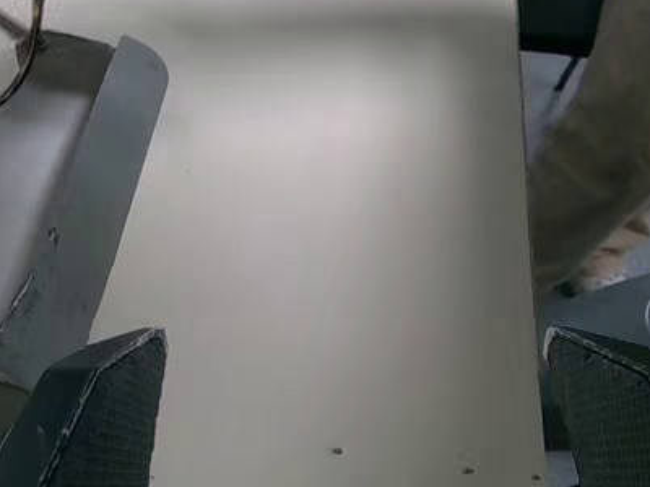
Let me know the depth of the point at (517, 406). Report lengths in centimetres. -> 18.8 centimetres
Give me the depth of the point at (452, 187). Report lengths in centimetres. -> 25.1 centimetres
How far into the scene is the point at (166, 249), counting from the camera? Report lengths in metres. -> 0.221 metres
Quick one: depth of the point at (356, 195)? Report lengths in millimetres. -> 244 millimetres
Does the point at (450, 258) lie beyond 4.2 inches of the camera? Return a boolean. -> true
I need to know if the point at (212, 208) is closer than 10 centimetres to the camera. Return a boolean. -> false
